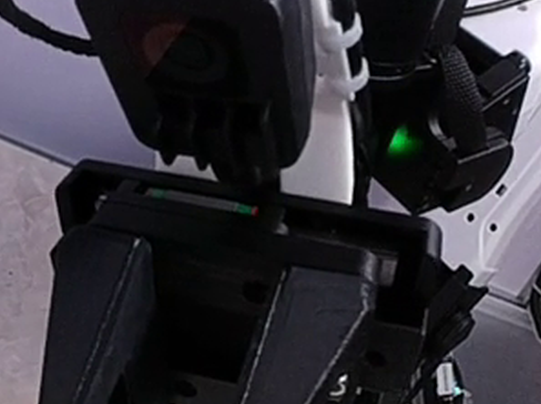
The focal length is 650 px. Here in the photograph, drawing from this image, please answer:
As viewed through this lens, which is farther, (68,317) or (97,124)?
(97,124)

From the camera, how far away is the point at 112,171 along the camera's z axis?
0.539ft

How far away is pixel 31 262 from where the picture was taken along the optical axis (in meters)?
0.502

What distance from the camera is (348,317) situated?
12.6 centimetres

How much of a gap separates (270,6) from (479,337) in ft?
2.130

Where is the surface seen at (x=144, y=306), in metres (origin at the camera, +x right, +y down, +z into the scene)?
(-0.028, 0.024, 0.144)

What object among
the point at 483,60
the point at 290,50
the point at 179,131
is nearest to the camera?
the point at 290,50

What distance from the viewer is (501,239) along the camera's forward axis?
43.6 cm

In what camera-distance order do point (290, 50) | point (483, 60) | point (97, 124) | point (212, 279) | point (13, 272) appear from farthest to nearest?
point (97, 124) → point (13, 272) → point (483, 60) → point (212, 279) → point (290, 50)

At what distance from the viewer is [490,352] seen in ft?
2.154

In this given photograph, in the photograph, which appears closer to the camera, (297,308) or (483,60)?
(297,308)

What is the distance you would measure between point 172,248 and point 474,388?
53.7 centimetres

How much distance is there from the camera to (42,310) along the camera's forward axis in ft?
1.539

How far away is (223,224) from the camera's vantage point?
147 mm

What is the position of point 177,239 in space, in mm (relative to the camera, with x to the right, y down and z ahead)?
(-21, 8, 143)

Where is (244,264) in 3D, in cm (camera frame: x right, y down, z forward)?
(-0.6, 1.4, 14.1)

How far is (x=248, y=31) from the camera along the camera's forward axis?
95mm

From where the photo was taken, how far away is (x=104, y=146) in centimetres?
69.7

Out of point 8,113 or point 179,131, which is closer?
point 179,131

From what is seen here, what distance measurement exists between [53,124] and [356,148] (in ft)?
1.963

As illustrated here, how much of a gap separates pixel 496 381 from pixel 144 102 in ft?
1.971

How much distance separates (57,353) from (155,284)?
3.1cm

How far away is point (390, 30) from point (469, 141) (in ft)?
0.172
